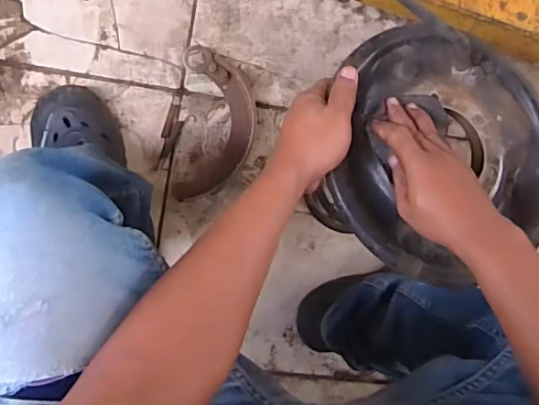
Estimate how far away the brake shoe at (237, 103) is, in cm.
80.3
